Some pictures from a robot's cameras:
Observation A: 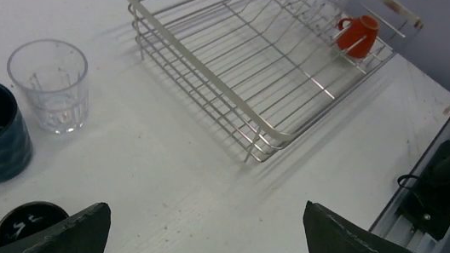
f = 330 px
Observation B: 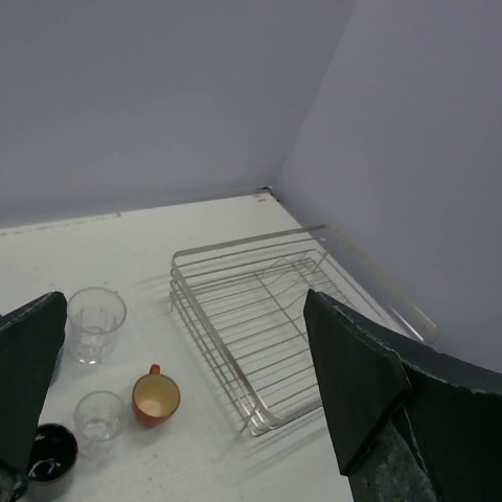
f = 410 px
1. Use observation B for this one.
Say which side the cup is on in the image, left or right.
left
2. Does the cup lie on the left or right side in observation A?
right
